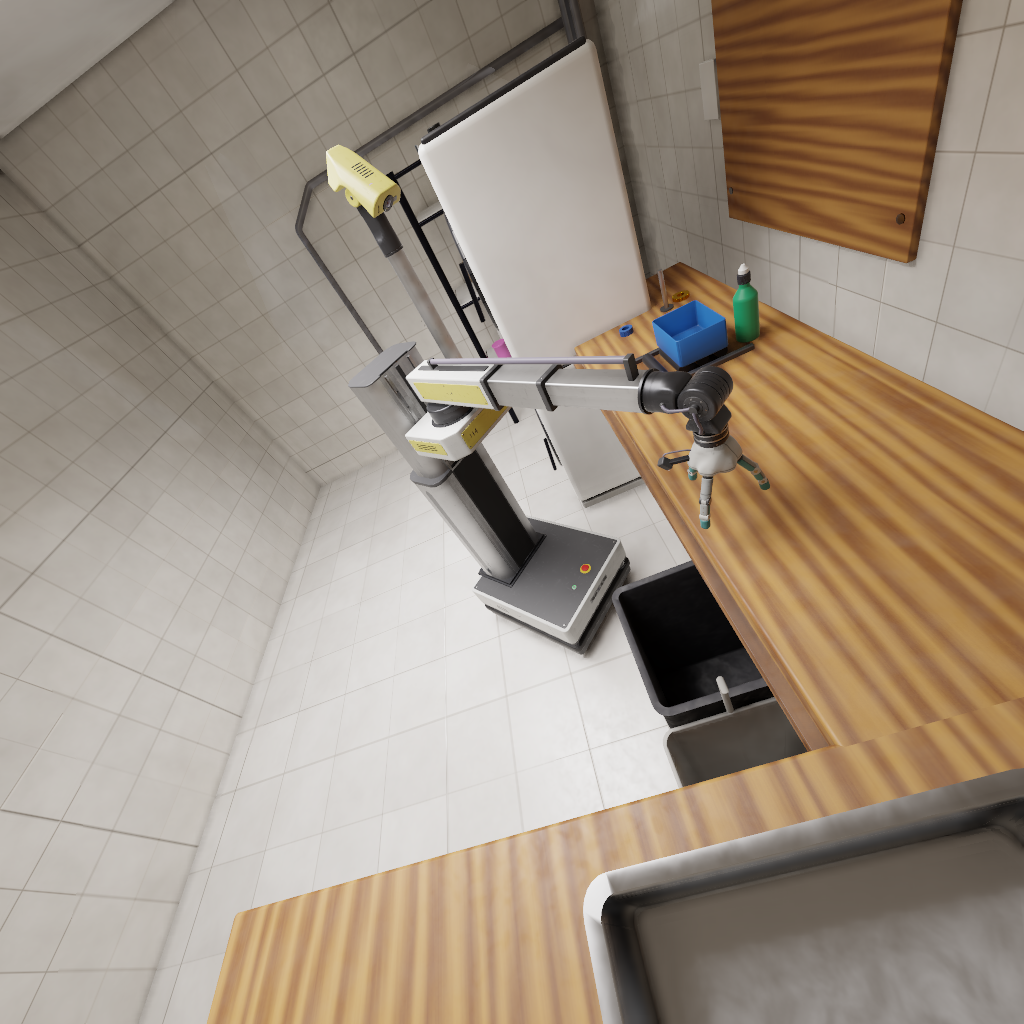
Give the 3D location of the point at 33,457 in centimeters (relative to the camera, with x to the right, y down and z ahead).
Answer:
(-225.7, -25.7, 202.7)

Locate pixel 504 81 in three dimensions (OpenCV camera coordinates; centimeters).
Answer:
(-4.3, -247.9, 247.5)

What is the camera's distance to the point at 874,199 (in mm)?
1194

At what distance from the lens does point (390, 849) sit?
1647 mm

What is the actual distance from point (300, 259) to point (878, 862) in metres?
3.705

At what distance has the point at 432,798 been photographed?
67.27 inches

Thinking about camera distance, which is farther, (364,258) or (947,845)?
(364,258)

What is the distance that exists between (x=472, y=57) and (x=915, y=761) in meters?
3.482

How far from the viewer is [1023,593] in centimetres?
64.1

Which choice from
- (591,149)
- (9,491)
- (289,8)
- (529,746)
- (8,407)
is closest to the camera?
(591,149)

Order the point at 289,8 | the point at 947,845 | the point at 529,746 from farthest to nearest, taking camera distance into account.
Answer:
the point at 289,8, the point at 529,746, the point at 947,845

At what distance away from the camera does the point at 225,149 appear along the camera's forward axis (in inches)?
98.75

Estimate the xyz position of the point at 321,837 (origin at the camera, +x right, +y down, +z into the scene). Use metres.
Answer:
(-0.795, 1.358, 1.793)

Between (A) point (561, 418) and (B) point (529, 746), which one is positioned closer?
(B) point (529, 746)

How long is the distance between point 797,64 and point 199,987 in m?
3.684

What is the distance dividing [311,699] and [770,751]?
7.111ft

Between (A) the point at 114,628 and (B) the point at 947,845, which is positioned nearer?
(B) the point at 947,845

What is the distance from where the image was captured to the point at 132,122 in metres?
2.390

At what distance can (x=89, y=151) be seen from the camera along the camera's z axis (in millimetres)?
2441

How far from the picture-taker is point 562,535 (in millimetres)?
2017

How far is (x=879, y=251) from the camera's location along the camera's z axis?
1.247 meters

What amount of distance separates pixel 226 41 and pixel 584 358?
10.005 ft

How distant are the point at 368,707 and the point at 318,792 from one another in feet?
1.274
